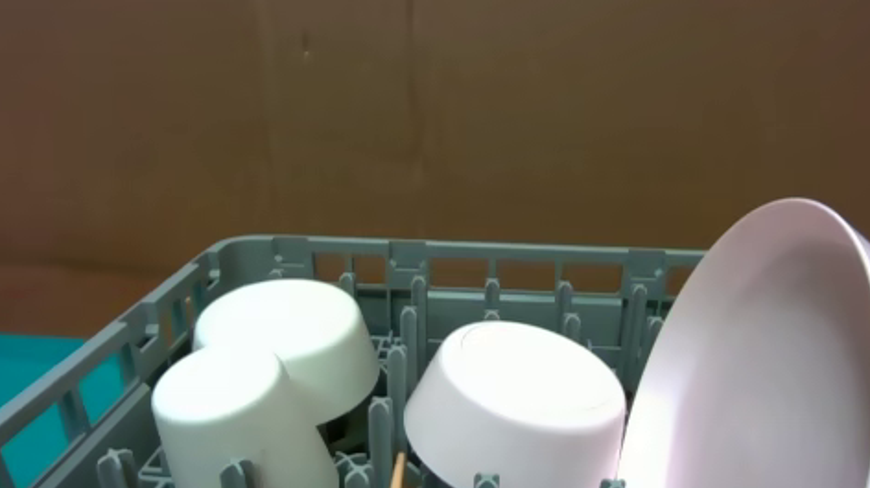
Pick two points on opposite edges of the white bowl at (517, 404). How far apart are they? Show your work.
Physical size ≈ 10.3 cm
Edge pixels: (422, 377), (616, 457)
Size in pixels = √((616 − 422)² + (457 − 377)²) = 210 px
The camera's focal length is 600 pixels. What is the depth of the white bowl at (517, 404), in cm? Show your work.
Depth = focal length × physical size ÷ size in pixels = 600 × 10.3 ÷ 210 = 29.4 cm
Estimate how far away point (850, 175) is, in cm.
54.5
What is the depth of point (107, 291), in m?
0.645
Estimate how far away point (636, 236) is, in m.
0.593
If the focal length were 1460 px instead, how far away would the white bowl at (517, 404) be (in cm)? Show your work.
Depth = focal length × physical size ÷ size in pixels = 1460 × 10.3 ÷ 210 = 71.6 cm
